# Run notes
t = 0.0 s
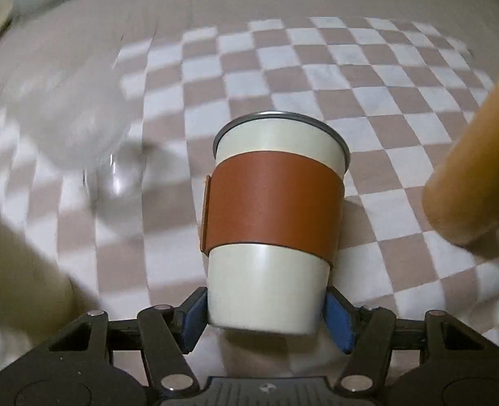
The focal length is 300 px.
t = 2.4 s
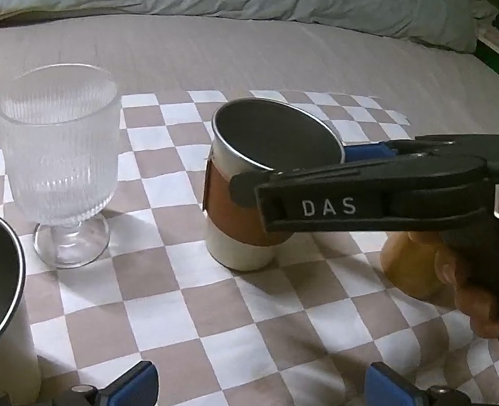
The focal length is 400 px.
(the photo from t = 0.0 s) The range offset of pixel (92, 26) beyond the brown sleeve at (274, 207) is 15.1 in.
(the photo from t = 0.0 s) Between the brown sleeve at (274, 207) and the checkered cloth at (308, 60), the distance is 9.2 in.
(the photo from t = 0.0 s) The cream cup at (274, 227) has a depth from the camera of 4.8 in.
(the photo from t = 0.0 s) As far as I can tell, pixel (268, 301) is 4.5 in from the camera.
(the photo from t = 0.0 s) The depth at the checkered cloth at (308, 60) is 11.6 in.
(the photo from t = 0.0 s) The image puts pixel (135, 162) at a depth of 9.5 in.
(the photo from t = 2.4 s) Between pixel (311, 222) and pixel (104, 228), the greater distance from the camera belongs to pixel (104, 228).
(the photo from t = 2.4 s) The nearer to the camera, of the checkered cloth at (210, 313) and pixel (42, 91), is pixel (42, 91).
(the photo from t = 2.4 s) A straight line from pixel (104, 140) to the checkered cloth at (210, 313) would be 5.1 in long.
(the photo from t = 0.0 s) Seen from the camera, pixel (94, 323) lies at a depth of 3.4 in.
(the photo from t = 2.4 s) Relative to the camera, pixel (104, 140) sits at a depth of 8.4 in.
